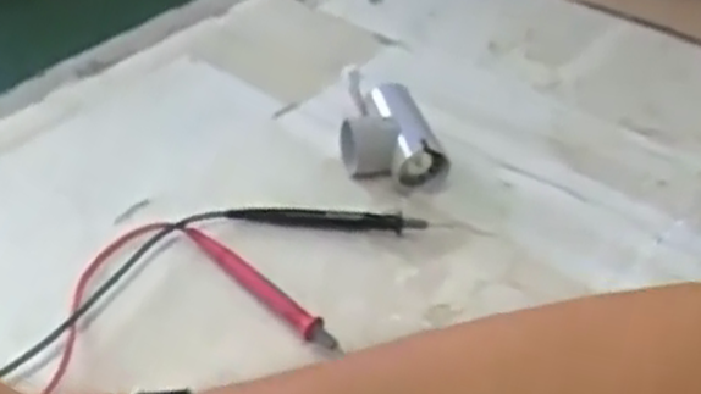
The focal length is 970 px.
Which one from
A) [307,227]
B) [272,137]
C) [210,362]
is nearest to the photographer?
[210,362]

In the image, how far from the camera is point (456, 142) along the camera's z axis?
63.5 cm

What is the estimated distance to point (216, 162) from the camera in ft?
1.943

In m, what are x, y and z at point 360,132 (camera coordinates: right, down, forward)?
(0.006, -0.040, 0.599)

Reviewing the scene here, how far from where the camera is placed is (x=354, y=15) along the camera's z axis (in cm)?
75.5

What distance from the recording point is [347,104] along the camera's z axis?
0.630 metres

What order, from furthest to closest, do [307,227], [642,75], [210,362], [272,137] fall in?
[642,75], [272,137], [307,227], [210,362]

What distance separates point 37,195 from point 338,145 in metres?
0.186

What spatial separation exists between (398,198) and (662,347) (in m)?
0.291

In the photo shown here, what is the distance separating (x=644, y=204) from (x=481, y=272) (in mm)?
127

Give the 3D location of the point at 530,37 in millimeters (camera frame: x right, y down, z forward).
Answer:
(136, -121, 739)

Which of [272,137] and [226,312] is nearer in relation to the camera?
[226,312]

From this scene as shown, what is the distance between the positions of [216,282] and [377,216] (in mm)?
103

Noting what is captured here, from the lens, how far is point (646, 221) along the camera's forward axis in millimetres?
590

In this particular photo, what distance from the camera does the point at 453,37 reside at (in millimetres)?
739

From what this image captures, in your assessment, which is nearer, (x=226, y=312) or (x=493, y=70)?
(x=226, y=312)

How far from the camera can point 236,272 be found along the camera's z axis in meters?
0.520

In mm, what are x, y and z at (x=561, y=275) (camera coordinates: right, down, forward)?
(117, 43, 547)

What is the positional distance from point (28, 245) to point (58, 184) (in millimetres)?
46

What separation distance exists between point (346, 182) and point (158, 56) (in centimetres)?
18.1

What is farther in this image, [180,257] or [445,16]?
[445,16]

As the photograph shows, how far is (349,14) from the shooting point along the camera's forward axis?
0.752m

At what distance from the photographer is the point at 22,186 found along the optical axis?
1.847ft
